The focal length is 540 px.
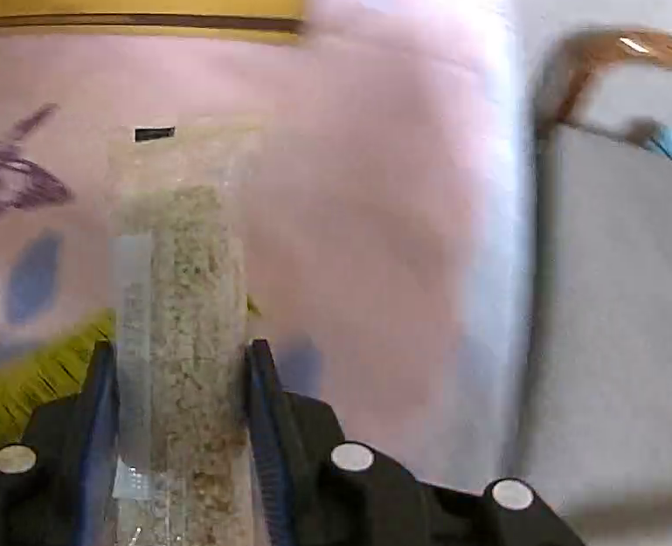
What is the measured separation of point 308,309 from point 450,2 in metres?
0.209

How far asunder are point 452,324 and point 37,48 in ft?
0.936

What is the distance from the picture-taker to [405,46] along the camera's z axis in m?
0.277

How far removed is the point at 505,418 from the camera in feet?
0.735

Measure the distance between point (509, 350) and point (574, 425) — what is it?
27.9 cm

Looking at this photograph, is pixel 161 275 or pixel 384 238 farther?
pixel 384 238

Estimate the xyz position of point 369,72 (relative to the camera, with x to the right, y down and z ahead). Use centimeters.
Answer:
(2.1, -10.3, 26.8)

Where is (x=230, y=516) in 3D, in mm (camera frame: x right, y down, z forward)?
(-24, 64, 129)

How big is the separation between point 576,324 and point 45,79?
48.7cm

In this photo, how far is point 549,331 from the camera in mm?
479

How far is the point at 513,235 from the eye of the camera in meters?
0.252

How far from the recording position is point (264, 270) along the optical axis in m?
0.227

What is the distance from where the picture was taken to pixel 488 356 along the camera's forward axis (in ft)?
0.755

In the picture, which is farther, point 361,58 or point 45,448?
point 361,58

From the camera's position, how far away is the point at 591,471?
432 mm

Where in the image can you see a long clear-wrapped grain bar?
(185, 349)

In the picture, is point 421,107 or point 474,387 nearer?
point 474,387

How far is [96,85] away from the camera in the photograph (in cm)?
26.4
